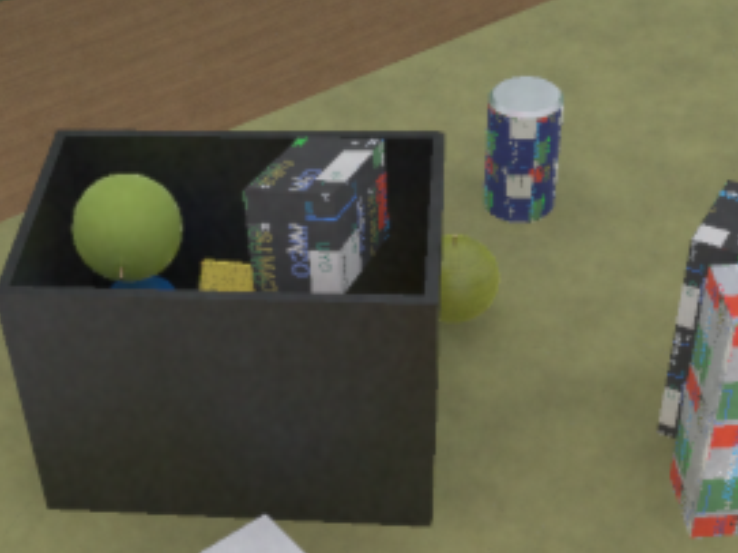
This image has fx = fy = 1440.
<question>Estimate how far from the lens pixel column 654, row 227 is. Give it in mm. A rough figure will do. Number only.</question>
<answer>1367</answer>
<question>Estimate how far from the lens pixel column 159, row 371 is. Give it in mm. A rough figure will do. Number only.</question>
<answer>1001</answer>
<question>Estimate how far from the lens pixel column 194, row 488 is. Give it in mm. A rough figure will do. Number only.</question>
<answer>1076</answer>
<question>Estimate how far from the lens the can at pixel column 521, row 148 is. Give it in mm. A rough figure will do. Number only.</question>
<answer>1318</answer>
